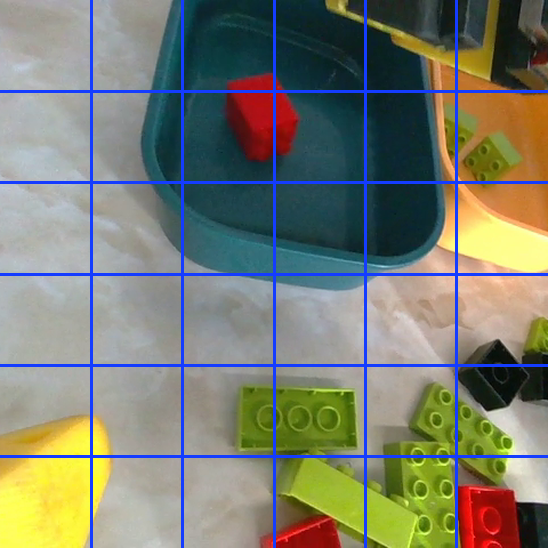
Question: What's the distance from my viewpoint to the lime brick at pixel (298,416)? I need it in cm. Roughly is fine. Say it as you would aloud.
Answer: Twenty-three centimetres.

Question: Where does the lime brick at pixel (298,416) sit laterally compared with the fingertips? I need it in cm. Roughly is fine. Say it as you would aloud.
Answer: Left by two centimetres.

